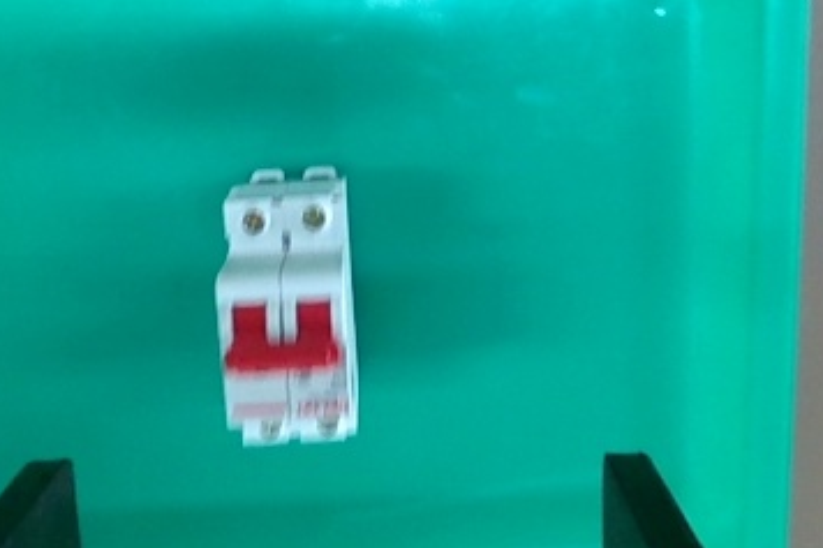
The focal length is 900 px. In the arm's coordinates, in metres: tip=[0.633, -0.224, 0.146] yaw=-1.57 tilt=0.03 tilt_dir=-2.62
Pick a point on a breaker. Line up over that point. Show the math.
Breaker: at (287, 334)
Going straight down, the gripper lands at: (351, 316)
Gap right in the image ≈ -0.017 m
Gap up in the image ≈ -0.004 m
Image right, in the arm's axes = (cos(yaw), sin(yaw)) = (cos(-1.57), sin(-1.57)) = (0.001, -1.000)
Image up, in the arm's axes = (-sin(yaw), cos(yaw)) = (1.000, 0.001)
Move = gap right × image right + gap up × image up = -0.017 × (0.001, -1.000) + (-0.004) × (1.000, 0.001) = (-0.004, 0.017) m
Target = tip + move = (0.633, -0.224) + (-0.004, 0.017) = (0.629, -0.207) m
Distance to move = √((-0.004)² + 0.017²) = 0.017 m
Already lined up (within 0.02 m)? 0.017 < 0.02, so yes
